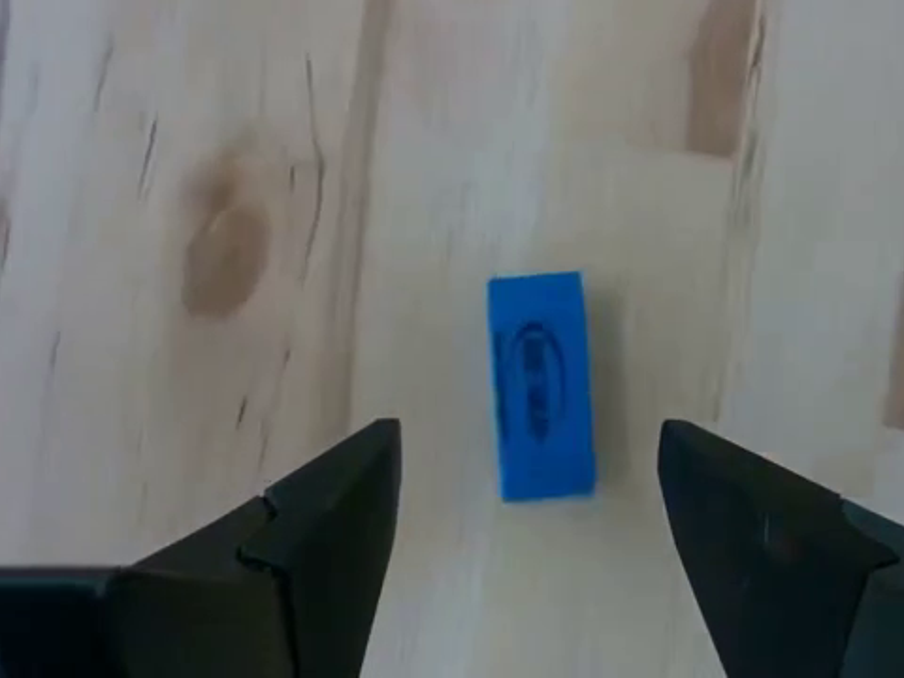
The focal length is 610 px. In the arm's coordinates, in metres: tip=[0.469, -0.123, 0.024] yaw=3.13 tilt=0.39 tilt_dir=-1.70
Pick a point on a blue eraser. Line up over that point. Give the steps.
Blue eraser: at (539, 317)
Going straight down, the gripper lands at: (527, 435)
Error right in the image ≈ 0.003 m
Error up in the image ≈ 0.026 m
Image right, in the arm's axes = (cos(yaw), sin(yaw)) = (cos(3.13), sin(3.13)) = (-1.000, 0.012)
Image up, in the arm's axes = (-sin(yaw), cos(yaw)) = (-0.012, -1.000)
Move = error right × image right + error up × image up = 0.003 × (-1.000, 0.012) + 0.026 × (-0.012, -1.000) = (-0.003, -0.026) m
Target = tip + move = (0.469, -0.123) + (-0.003, -0.026) = (0.466, -0.149) m
Length of the move = √((-0.003)² + (-0.026)²) = 0.026 m
Lined up before moving (within 0.02 m)? 0.026 ≥ 0.02, so no
